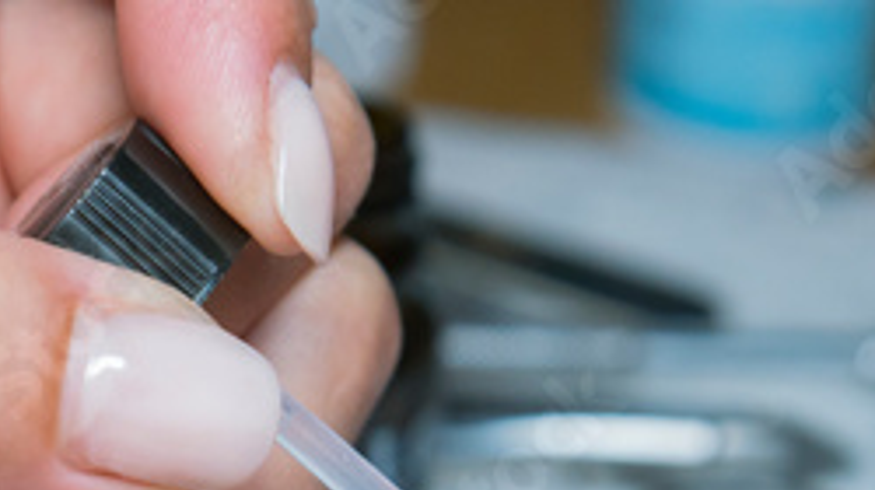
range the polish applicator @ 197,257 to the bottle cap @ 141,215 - 5 millimeters.
